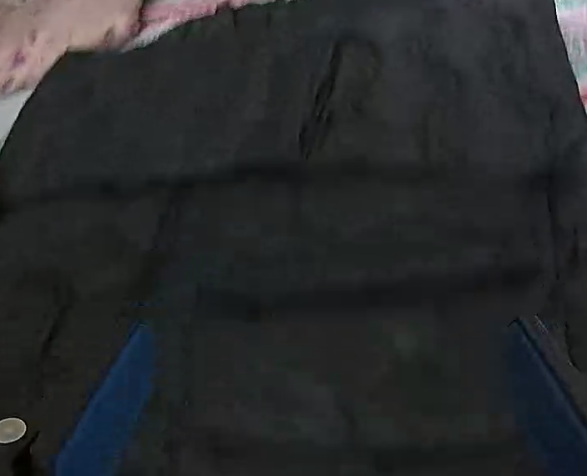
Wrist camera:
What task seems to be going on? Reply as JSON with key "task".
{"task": "handling or folding a dark piece of fabric"}

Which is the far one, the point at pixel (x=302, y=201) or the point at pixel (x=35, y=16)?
the point at pixel (x=35, y=16)

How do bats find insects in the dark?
Many bats use echolocation, making calls and listening for the echoes.

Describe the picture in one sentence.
A creased piece of dark fabric lies spread out over lighter, pinkish patterned material, with two blue gripper fingers at the lower edges.

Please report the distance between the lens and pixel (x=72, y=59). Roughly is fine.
23 inches

